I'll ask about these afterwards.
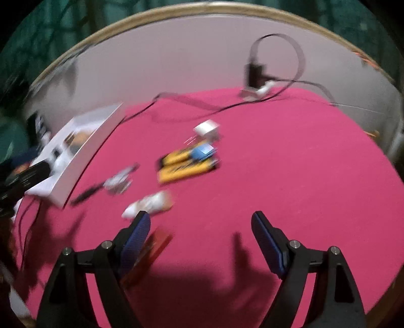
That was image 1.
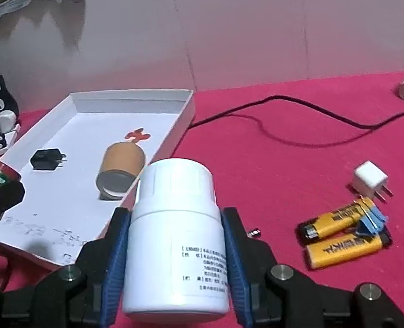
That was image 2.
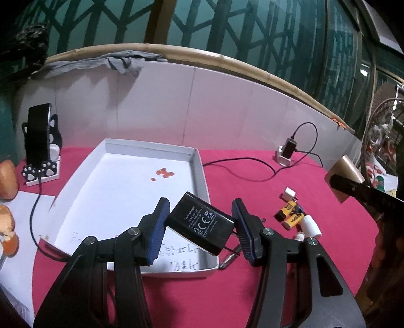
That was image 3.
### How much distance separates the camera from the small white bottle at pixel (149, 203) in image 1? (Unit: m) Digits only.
0.165

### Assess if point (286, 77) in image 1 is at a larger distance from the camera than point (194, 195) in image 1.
Yes.

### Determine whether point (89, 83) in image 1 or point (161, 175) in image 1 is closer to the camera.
point (161, 175) in image 1

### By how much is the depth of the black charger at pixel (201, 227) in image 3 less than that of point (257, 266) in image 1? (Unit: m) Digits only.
0.027

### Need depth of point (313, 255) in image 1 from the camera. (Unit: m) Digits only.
0.061

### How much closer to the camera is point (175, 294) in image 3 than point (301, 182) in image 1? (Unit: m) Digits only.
0.031

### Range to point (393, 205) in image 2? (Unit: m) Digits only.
0.260

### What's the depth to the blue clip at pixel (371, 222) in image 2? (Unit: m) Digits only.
0.228

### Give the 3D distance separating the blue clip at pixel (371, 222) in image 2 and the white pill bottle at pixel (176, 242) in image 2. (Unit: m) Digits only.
0.208

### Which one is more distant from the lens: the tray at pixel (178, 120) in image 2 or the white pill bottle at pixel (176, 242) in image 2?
tray

